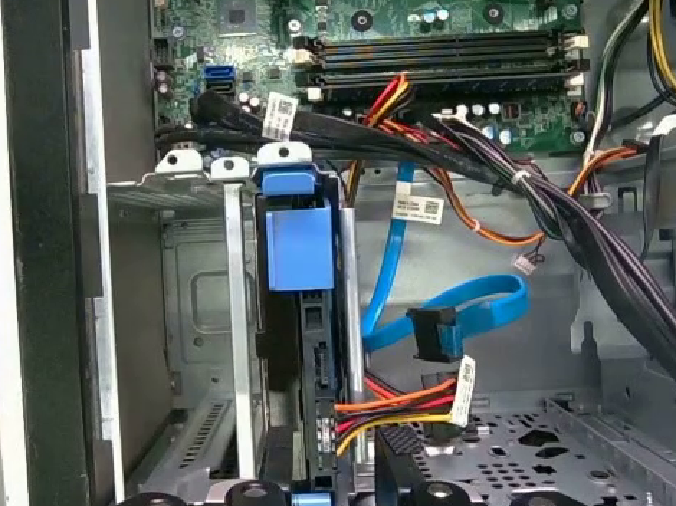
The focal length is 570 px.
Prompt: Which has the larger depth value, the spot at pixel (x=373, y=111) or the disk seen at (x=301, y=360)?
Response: It's the spot at pixel (x=373, y=111).

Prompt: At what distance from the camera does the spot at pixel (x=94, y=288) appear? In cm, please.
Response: The depth is 17.0 cm.

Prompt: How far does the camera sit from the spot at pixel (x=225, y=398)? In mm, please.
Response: 325 mm, roughly.

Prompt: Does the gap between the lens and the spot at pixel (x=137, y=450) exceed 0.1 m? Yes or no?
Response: yes

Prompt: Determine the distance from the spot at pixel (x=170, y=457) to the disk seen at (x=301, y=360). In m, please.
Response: Around 0.094 m.

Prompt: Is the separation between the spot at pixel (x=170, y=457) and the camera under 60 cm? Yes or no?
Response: yes

